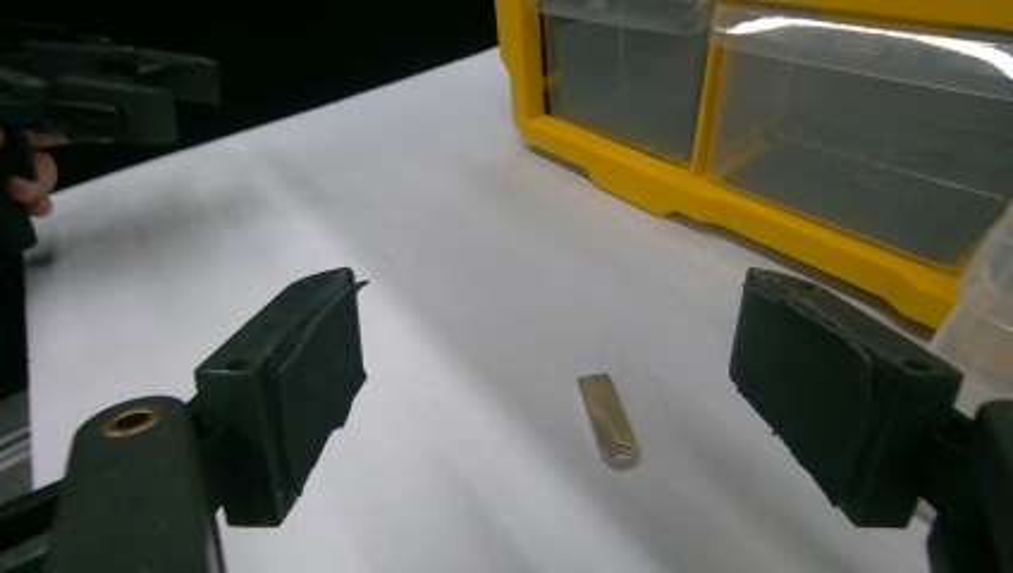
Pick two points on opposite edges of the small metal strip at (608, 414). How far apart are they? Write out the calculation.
Real span ~ 3.6 cm
Endpoints: (595, 375), (625, 466)
Span in the image = sqrt((625 - 595)**2 + (466 - 375)**2) = 96 px
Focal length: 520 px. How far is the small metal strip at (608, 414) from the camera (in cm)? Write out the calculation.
Depth = focal length * real span / span in the image = 520 * 3.6 / 96 = 19.5 cm
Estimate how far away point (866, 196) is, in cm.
20.2
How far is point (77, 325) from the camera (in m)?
0.254
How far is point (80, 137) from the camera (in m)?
0.217
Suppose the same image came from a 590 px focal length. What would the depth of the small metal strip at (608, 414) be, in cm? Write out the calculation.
Depth = focal length * real span / span in the image = 590 * 3.6 / 96 = 22.1 cm
